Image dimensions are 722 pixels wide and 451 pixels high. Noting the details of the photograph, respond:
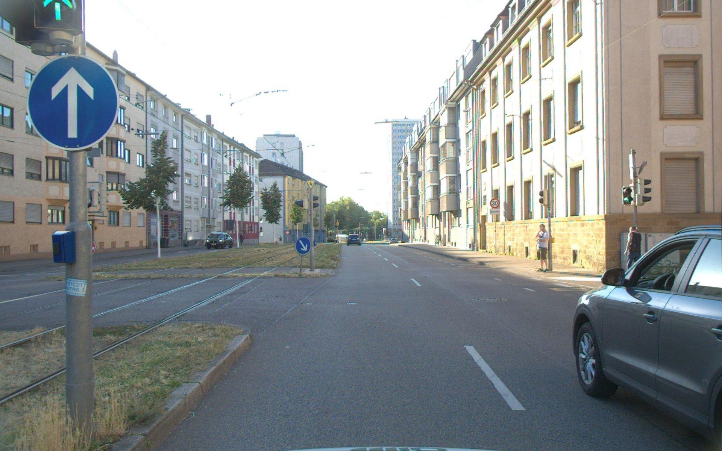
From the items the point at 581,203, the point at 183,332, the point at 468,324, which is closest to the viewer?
the point at 183,332

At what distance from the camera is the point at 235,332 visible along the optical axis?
8384 millimetres

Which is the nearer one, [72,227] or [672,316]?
[672,316]

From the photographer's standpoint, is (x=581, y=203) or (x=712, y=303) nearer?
(x=712, y=303)

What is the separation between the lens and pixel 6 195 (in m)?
36.5

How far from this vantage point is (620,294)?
5204mm

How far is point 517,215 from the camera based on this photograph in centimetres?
3296

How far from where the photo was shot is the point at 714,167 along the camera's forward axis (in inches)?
867

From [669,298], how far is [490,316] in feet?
22.0

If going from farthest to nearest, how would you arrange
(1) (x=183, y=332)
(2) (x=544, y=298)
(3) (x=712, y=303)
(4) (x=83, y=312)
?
(2) (x=544, y=298) > (4) (x=83, y=312) > (1) (x=183, y=332) > (3) (x=712, y=303)

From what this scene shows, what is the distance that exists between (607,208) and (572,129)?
4.61 m

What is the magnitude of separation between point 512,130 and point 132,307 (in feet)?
85.7

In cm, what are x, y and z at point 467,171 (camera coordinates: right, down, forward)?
(768, -362, 4636)

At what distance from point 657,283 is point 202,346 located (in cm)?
498

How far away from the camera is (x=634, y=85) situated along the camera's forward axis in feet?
72.1

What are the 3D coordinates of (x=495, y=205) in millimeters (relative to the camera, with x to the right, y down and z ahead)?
(7647, -933, 36096)

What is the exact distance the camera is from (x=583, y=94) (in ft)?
78.7

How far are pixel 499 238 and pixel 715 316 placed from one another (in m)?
33.4

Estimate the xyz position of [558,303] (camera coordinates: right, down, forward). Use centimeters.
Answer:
(407, 164, 1287)

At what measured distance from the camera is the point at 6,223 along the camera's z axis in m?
36.5

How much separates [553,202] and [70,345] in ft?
78.2

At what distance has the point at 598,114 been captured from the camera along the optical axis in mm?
22621
